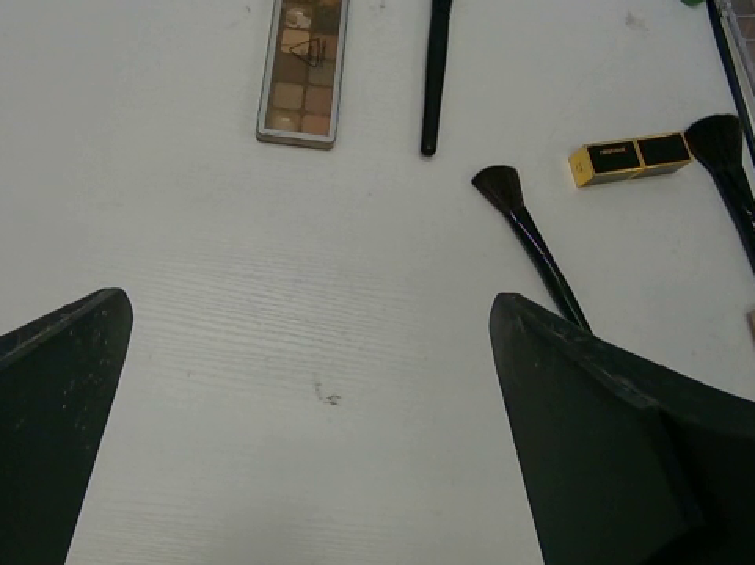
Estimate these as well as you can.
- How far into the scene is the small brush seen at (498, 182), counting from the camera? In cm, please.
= 39.5
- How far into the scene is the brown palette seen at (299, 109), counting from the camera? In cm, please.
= 40.0
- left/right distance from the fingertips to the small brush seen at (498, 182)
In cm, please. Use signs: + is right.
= +11.3
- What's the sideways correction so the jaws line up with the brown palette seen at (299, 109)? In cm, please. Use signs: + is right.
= -1.6
